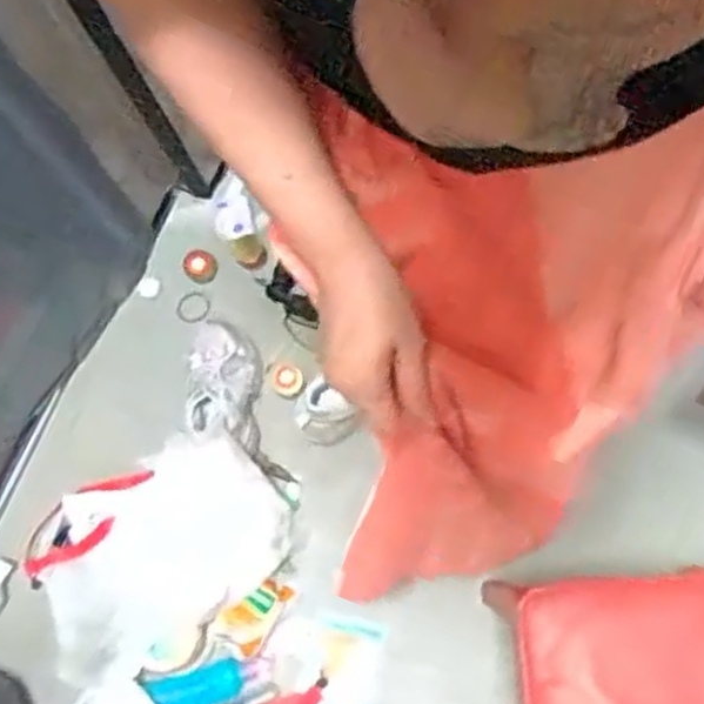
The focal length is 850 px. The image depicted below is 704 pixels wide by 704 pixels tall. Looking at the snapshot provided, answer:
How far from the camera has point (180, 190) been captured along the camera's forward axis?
1.45m

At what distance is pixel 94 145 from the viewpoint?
1347mm

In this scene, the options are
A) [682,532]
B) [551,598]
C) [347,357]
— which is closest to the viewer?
[347,357]

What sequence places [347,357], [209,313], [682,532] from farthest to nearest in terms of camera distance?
[209,313]
[682,532]
[347,357]

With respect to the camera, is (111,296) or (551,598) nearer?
(551,598)

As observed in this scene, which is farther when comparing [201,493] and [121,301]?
[121,301]

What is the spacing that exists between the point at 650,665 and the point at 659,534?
46.7 cm

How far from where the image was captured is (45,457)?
139.6 cm

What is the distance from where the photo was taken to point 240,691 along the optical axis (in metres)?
1.22

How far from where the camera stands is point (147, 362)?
4.687 ft

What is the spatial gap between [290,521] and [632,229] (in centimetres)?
80.7

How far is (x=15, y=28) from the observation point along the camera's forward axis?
119.2 centimetres

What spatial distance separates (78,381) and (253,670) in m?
0.54

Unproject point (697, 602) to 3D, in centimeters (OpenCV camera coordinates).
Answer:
(33.7, 24.4, 80.1)

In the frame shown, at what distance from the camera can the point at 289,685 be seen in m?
1.22

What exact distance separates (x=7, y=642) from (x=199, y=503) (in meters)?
0.36

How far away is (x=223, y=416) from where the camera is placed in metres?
1.29

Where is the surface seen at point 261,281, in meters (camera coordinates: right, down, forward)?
(-0.146, -0.116, 1.407)

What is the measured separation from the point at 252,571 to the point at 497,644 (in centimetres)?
37.4

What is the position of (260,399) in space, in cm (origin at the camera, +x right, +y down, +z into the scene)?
(-14.1, 7.3, 134.5)

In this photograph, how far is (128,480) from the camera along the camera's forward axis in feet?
4.19

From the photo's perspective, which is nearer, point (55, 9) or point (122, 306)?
point (55, 9)

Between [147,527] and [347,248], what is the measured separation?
0.83 metres
